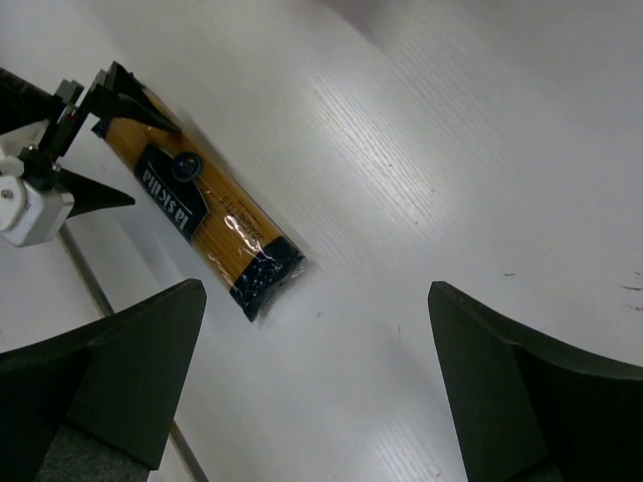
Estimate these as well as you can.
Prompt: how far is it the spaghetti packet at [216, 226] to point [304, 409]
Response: 18.3cm

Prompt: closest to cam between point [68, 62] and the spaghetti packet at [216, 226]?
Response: the spaghetti packet at [216, 226]

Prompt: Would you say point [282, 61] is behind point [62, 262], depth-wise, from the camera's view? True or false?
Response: false

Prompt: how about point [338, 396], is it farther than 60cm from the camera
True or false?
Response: false

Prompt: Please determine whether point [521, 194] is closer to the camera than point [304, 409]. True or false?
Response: true

